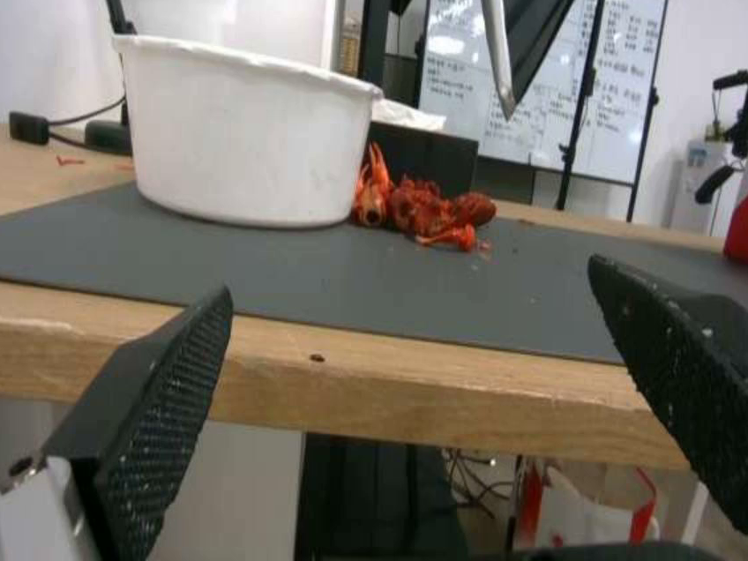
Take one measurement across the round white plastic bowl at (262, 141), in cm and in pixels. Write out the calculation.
Physical span ≈ 18.3 cm
Opposite edges: (129, 117), (361, 160)
Span in pixels = √((361 − 129)² + (160 − 117)²) = 236 px
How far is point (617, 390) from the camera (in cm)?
18.5
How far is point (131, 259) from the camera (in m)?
0.23
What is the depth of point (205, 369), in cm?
9.8
